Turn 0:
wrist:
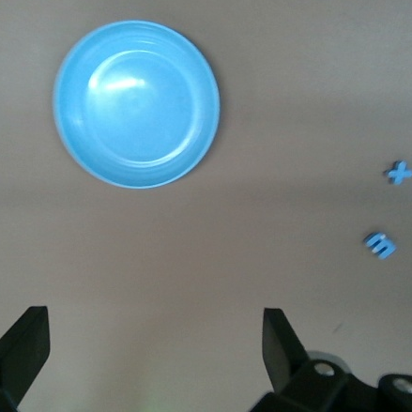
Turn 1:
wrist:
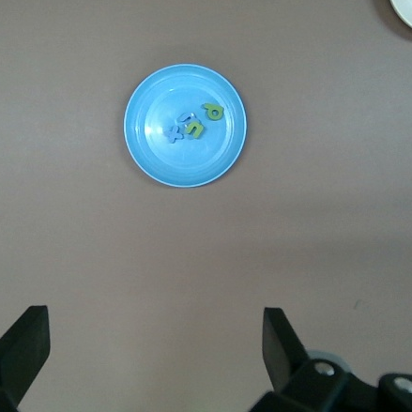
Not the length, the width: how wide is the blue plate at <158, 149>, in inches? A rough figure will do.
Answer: Approx. 8 inches
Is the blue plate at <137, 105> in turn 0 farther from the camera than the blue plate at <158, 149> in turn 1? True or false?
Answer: False
